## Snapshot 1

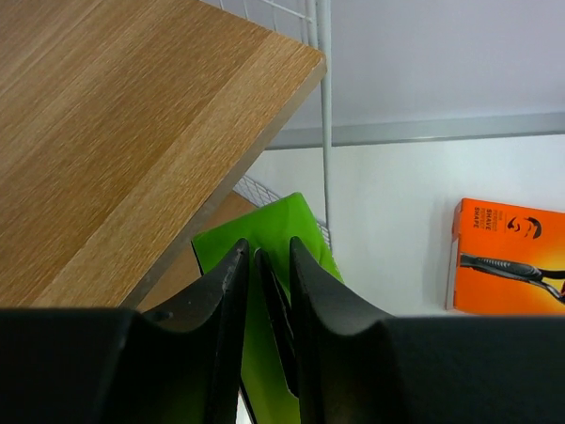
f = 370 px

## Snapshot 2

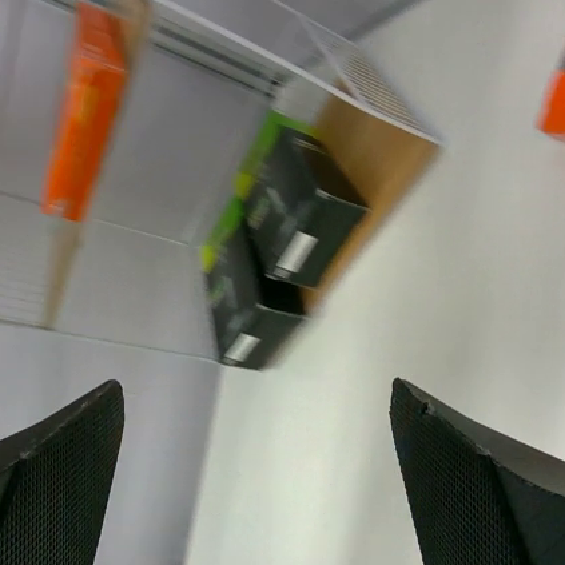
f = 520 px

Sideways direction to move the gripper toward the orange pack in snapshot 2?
Left.
